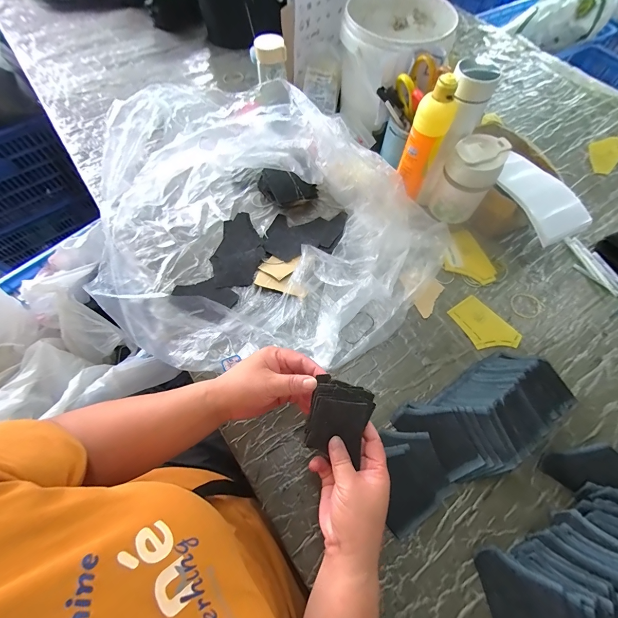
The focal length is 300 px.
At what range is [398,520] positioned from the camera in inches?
14.67

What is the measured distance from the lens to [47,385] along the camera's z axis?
59.3 cm

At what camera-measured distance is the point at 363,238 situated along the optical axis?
1.583 ft

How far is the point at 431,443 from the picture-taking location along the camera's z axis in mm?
403

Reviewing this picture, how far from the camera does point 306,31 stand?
598mm

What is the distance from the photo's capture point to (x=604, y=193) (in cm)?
62.3

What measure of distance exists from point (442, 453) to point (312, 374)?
213 mm

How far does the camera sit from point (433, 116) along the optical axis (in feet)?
1.40

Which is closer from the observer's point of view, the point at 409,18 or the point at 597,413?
the point at 597,413

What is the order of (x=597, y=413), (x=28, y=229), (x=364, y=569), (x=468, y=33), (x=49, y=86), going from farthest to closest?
(x=28, y=229) > (x=468, y=33) > (x=49, y=86) > (x=597, y=413) > (x=364, y=569)

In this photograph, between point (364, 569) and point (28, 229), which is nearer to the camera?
point (364, 569)

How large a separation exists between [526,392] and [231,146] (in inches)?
21.21

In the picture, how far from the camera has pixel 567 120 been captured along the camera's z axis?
2.354 ft

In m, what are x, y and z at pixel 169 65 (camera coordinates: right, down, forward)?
(-0.372, -0.652, 0.809)

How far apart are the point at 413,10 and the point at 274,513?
0.93m

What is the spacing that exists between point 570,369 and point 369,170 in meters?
0.43

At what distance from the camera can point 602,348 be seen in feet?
1.57

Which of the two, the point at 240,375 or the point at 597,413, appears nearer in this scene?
the point at 240,375

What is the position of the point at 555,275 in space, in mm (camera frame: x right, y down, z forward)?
(440, -60, 539)

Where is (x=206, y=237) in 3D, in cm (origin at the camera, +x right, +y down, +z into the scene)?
(-18.1, -12.6, 53.4)

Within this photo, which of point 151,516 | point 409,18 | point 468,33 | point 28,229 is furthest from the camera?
point 28,229

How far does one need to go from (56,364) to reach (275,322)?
499 mm

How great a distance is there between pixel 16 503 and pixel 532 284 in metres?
0.69
